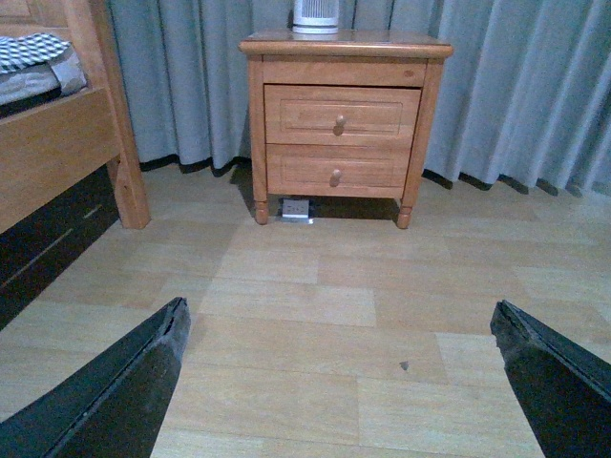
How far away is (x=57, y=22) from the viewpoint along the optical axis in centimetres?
78.5

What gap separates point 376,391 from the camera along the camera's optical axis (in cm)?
66.1

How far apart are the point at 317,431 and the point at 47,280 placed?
72.2 cm

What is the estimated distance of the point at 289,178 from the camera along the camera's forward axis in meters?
1.02

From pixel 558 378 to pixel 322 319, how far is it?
29.52 inches

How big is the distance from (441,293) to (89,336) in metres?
0.76

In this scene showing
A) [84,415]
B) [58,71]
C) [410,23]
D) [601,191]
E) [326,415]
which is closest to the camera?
[84,415]

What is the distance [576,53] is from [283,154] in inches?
35.31

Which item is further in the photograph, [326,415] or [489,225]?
[489,225]

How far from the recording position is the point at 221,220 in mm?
1148

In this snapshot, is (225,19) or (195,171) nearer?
(225,19)

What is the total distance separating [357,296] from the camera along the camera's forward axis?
0.87 meters

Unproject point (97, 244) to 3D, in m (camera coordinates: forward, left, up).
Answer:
(1.029, 0.563, -0.028)

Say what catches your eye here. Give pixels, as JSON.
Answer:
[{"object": "nightstand", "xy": [344, 45]}]

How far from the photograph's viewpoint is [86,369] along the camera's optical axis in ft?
0.24

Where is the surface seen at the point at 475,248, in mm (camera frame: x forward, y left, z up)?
(1050, -472, -39)

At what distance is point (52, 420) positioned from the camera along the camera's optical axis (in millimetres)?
61

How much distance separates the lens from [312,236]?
42.70 inches
